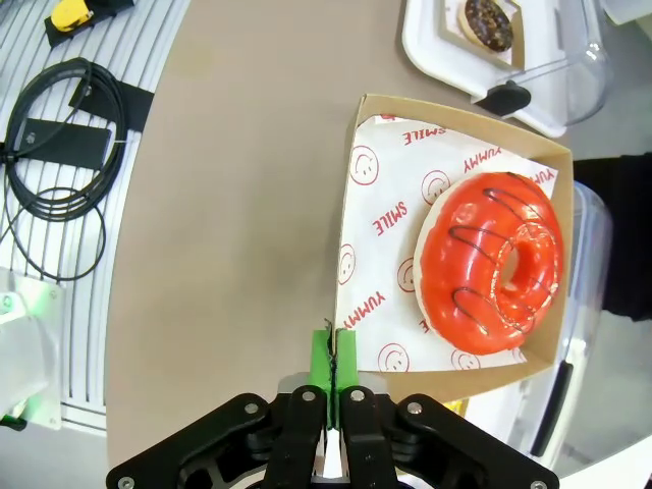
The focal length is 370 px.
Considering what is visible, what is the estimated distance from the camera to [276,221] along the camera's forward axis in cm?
37.9

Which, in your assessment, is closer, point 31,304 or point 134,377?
point 134,377

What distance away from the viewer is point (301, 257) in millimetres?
389

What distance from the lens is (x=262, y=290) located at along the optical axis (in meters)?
0.38

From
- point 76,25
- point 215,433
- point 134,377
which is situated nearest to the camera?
point 215,433

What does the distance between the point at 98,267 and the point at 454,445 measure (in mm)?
514

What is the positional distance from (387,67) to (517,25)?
24.8cm

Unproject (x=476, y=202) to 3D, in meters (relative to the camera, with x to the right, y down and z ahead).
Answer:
(0.067, -0.023, 0.154)

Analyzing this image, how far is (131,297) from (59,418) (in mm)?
313

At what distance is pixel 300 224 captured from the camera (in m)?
0.39

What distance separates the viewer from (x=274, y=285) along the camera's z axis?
0.38 meters

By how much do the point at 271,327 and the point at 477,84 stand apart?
0.39 m

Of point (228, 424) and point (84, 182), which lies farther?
point (84, 182)

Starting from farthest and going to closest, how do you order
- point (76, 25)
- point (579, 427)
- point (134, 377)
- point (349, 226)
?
point (579, 427)
point (76, 25)
point (134, 377)
point (349, 226)

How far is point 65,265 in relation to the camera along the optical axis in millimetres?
436

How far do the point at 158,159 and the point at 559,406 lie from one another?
0.45 m

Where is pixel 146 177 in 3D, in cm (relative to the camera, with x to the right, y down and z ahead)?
(-18.2, -7.7, 33.8)

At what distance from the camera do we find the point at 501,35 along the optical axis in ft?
1.37

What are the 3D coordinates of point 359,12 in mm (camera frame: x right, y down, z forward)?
(41, -299, 389)

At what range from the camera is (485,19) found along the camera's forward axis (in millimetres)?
408

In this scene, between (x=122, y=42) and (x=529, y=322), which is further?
(x=122, y=42)

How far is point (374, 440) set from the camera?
0.08m

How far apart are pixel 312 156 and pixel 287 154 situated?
0.03 m
